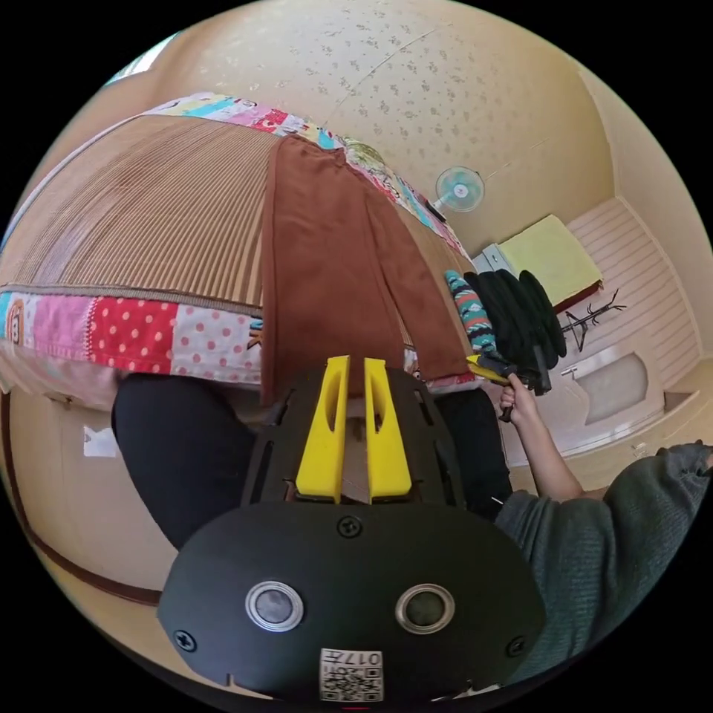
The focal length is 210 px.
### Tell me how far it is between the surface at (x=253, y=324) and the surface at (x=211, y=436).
Approximately 15.3 cm.

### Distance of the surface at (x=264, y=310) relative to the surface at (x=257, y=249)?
12.8 cm or so.

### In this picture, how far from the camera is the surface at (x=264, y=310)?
About 26.9 cm.

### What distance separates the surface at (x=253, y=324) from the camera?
26.0 cm or so.

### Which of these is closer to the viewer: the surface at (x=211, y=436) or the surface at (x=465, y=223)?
The surface at (x=211, y=436), I think.

